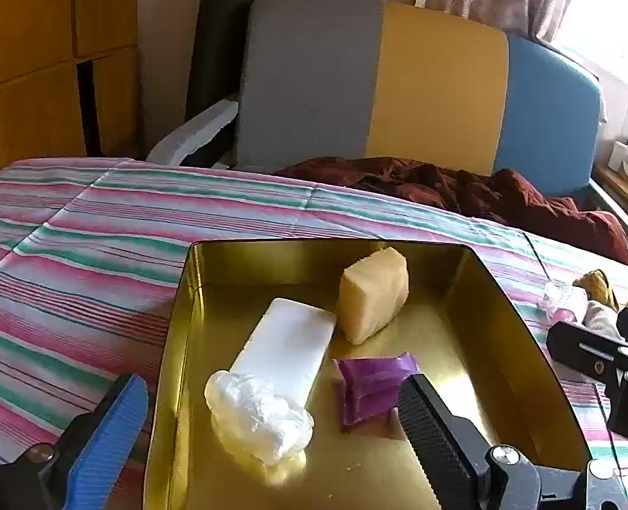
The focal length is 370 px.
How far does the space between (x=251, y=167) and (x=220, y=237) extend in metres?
0.655

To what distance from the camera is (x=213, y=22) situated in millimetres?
900

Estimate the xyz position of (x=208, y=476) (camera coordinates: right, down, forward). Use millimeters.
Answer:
(-60, 134, 188)

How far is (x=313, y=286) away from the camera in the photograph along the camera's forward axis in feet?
1.140

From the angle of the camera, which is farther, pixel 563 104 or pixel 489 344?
pixel 563 104

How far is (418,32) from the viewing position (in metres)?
0.825

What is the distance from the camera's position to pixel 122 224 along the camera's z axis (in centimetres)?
39.9

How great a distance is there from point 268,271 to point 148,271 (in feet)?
0.398

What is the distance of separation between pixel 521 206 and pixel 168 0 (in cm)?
122.5

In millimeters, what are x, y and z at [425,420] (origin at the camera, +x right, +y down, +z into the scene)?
(32, 46, 93)

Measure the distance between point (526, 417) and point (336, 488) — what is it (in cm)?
16.5

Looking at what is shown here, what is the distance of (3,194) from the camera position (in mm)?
440

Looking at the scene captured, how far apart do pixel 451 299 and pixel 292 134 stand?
2.419 feet

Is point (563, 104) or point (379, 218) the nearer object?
point (379, 218)

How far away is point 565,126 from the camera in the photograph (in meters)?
0.845

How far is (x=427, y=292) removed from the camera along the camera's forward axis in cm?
35.8

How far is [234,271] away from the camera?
1.074 ft

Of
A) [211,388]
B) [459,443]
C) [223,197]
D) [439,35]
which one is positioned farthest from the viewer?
[439,35]

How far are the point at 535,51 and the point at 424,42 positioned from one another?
34.2 centimetres

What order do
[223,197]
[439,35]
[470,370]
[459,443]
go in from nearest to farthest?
[459,443]
[470,370]
[223,197]
[439,35]

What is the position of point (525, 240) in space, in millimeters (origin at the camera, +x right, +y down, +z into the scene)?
(326, -26, 500)

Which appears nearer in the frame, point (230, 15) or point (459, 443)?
point (459, 443)

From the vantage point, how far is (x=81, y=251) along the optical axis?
1.137 feet
